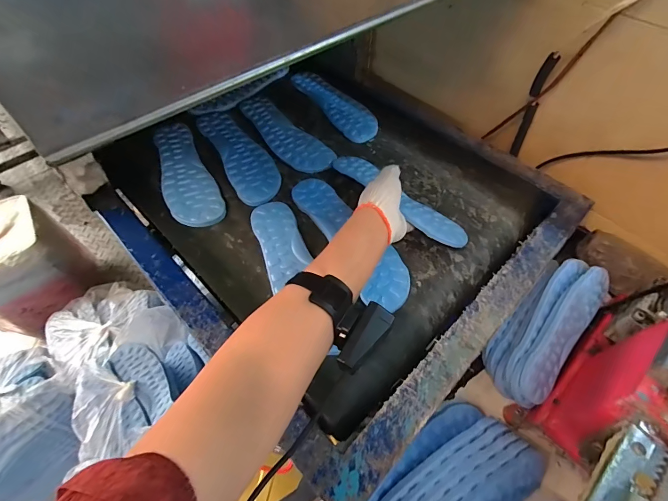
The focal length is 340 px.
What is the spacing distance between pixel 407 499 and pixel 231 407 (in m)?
0.262

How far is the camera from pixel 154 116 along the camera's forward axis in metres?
0.205

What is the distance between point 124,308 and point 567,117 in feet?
3.635

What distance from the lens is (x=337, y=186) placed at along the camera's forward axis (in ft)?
1.919

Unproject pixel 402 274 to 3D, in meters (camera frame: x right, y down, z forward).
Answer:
(0.095, 0.034, 0.473)

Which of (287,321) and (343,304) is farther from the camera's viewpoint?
(343,304)

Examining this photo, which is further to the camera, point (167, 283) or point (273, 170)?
point (273, 170)

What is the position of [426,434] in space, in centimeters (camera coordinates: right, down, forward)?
(11.5, 22.9, 42.2)

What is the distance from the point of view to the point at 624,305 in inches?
18.65

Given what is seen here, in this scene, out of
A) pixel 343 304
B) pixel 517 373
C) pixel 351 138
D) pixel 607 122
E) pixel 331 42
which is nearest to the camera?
pixel 331 42

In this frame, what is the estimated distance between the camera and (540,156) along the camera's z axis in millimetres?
588

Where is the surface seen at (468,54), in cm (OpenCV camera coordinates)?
(23.2, -33.7, 58.6)

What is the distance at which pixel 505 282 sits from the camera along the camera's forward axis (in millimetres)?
467

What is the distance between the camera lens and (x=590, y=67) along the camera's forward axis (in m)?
0.474

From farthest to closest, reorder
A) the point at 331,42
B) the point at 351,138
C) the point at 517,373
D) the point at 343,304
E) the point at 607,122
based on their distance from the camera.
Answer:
the point at 351,138 → the point at 607,122 → the point at 517,373 → the point at 343,304 → the point at 331,42

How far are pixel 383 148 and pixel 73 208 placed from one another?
1.375 meters

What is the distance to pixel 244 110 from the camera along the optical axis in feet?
2.290

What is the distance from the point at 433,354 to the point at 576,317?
0.759 ft

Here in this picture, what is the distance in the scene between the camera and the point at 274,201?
21.96 inches

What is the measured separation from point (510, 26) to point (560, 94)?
130 mm

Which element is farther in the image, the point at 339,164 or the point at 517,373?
the point at 339,164

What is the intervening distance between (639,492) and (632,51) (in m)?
0.500

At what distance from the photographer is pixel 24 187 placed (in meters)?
1.441
